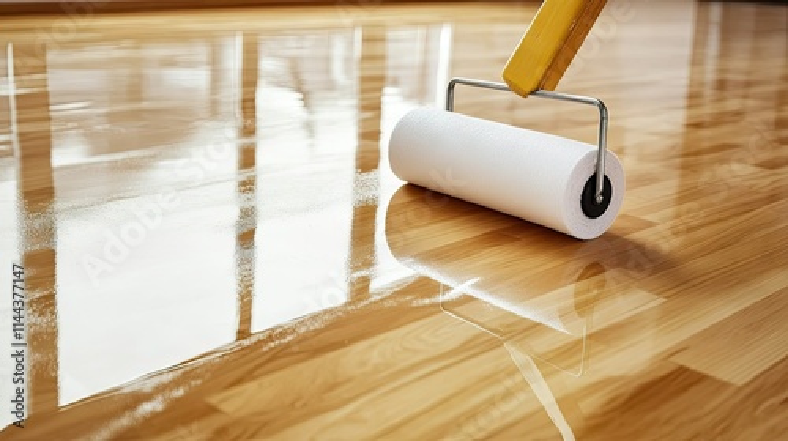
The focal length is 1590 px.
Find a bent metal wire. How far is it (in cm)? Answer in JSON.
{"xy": [552, 96], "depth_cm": 138.3}
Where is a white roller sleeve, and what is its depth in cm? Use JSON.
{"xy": [503, 169], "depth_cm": 140.5}
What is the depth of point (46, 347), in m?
1.12
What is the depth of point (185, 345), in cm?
112.8
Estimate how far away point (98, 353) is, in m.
1.11
